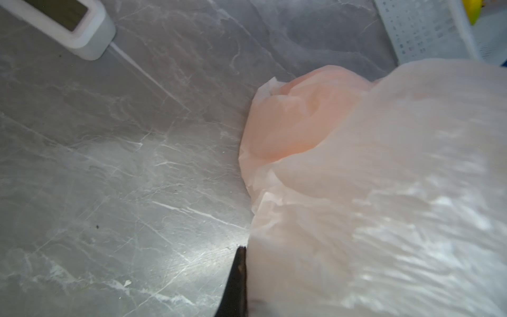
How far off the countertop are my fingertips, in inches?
About 6.0 inches
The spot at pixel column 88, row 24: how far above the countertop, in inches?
About 1.2 inches
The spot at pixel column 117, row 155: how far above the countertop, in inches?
About 0.0 inches
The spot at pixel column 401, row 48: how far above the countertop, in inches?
About 0.7 inches
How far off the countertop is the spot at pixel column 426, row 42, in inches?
About 2.3 inches
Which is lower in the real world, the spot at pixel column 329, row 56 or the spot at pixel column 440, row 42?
The spot at pixel column 329, row 56
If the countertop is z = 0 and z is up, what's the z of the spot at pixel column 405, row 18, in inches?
About 1.6 inches
